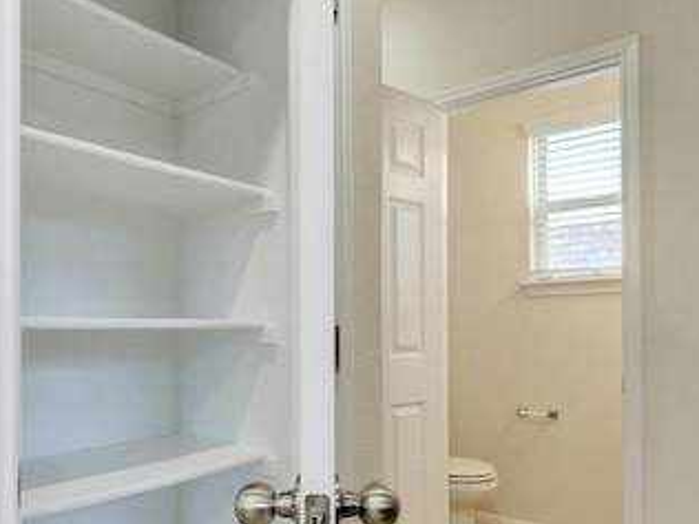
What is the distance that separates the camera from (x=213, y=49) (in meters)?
1.73

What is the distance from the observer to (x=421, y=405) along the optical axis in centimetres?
234

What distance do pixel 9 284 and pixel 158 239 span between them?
34.8 inches

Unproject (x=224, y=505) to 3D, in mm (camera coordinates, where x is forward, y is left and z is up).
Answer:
(1520, 336, -658)

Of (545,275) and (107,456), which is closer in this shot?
(107,456)

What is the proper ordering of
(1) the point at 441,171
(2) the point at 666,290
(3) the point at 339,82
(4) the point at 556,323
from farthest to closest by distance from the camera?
1. (4) the point at 556,323
2. (1) the point at 441,171
3. (2) the point at 666,290
4. (3) the point at 339,82

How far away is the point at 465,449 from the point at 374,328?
7.36 feet

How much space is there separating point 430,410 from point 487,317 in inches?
42.5

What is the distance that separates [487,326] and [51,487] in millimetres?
2550

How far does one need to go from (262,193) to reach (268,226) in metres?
0.09

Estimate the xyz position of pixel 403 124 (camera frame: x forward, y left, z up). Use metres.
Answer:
(2.40, -0.21, 0.52)

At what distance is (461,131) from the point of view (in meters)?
3.50

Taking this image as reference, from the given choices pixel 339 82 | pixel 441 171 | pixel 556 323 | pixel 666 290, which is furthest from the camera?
pixel 556 323

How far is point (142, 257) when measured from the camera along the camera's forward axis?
165cm

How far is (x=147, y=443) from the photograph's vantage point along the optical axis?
1563mm

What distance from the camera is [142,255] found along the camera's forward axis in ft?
5.41

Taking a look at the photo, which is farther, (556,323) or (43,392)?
(556,323)

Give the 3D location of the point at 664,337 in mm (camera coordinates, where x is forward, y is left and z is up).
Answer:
(1936, -1028, -255)

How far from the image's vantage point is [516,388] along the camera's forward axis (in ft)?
10.4

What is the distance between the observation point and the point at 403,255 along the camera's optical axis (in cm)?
234

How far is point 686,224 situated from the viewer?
1.94 m

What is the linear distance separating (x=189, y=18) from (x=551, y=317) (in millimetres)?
2226

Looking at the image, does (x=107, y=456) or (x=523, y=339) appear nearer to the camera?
(x=107, y=456)
